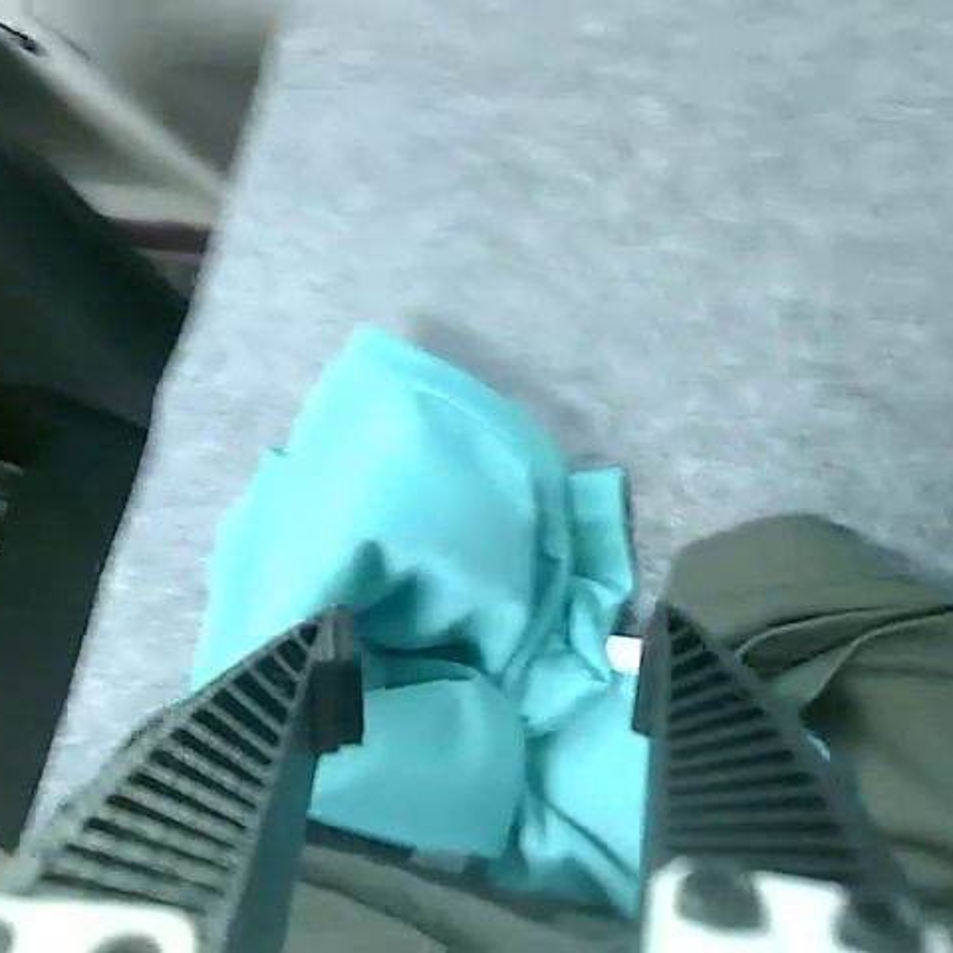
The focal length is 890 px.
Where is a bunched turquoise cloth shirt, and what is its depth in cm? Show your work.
Location: (417, 576)
Endpoints: (382, 840), (535, 419)
Apparent size = √((535 − 382)² + (840 − 419)²) = 448 px
True size ≈ 12.6 cm
Depth = focal length × true size / apparent size = 890 × 12.6 / 448 = 25.0 cm
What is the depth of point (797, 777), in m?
0.09
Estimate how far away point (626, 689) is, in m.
0.26
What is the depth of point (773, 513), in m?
0.26
